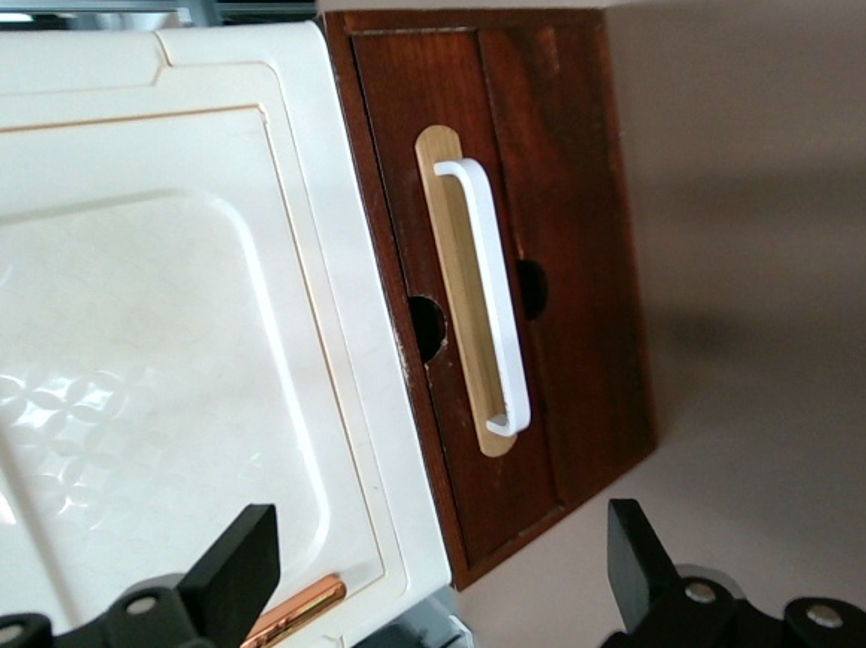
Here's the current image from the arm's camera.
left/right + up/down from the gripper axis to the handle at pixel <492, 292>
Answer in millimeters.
Shift 19 millimeters to the right and 28 millimeters up.
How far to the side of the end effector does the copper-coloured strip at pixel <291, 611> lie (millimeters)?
Roughly 87 millimeters to the left.
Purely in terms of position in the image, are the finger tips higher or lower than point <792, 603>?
In the image, the finger tips appear higher than point <792, 603>.
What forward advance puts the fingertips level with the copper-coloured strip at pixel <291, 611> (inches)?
Around 4.7 inches to go.
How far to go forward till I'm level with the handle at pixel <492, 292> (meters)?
About 0.168 meters along the axis.
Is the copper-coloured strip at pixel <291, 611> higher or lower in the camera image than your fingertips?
The copper-coloured strip at pixel <291, 611> is lower in the camera image.
